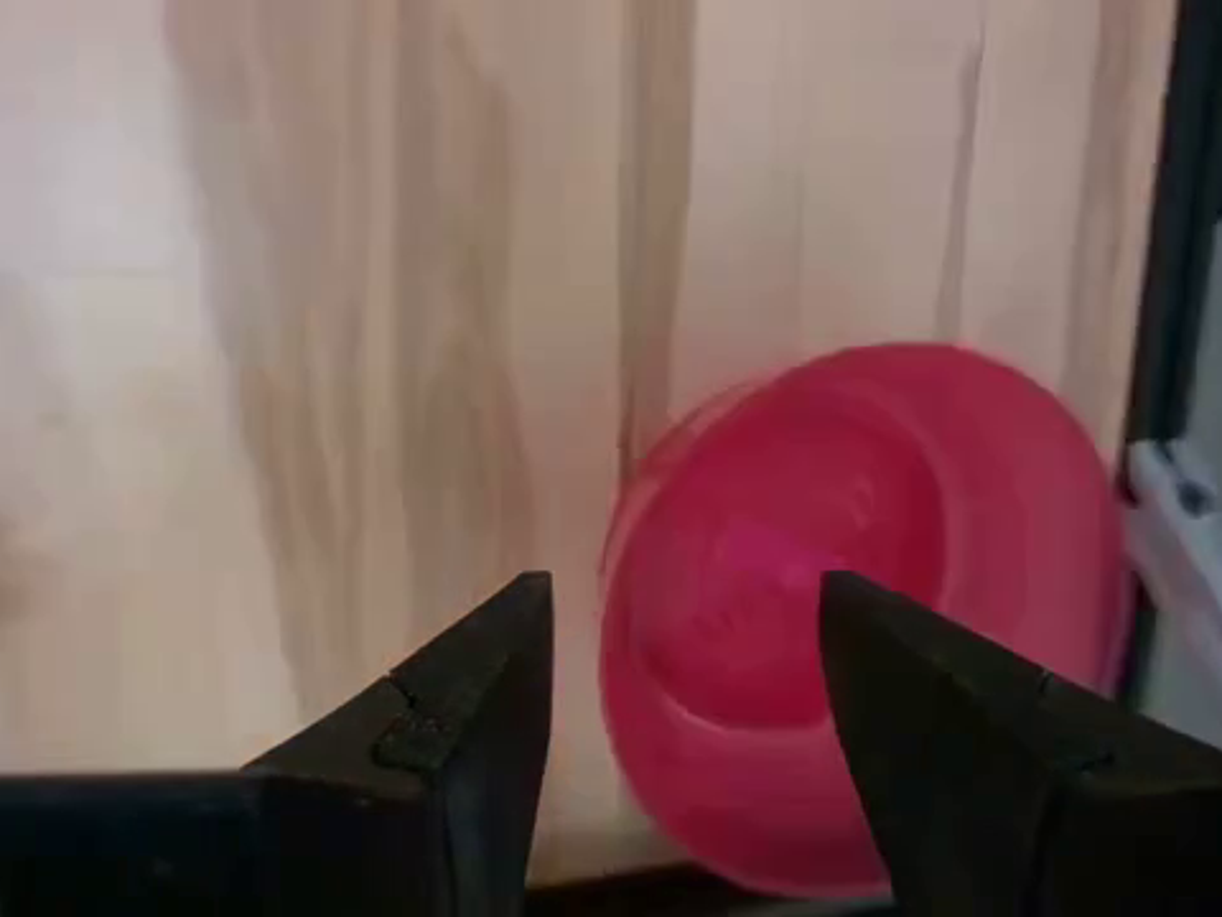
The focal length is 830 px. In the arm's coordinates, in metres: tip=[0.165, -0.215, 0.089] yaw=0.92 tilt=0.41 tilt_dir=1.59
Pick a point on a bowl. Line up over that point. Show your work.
Bowl: at (767, 582)
Spot straight below the gripper: (513, 499)
Error right in the picture ≈ 0.067 m
Error up in the picture ≈ -0.024 m
Picture right, in the arm's axes = (cos(yaw), sin(yaw)) = (cos(0.92), sin(0.92)) = (0.606, 0.796)
Picture up, in the arm's axes = (-sin(yaw), cos(yaw)) = (-0.796, 0.606)
Move = error right · picture right + error up · picture up = 0.067 · (0.606, 0.796) + (-0.024) · (-0.796, 0.606) = (0.060, 0.039) m
Goal = tip + move = (0.165, -0.215) + (0.060, 0.039) = (0.225, -0.176) m
Distance to move = √(0.060² + 0.039²) = 0.072 m
Already lined up (within 0.02 m)? 0.072 ≥ 0.02, so no
